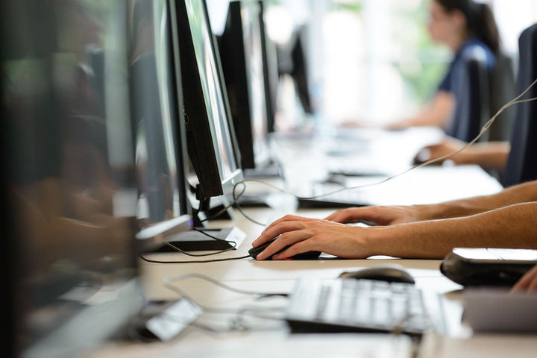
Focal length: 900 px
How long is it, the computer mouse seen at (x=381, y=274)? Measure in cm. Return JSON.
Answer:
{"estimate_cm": 10}
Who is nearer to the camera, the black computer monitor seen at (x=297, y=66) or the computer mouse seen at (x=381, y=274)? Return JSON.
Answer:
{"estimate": "computer mouse"}
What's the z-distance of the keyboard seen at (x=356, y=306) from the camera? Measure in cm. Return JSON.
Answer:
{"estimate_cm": 118}
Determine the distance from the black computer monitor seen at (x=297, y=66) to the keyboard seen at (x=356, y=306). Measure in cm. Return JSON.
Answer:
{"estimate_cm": 275}
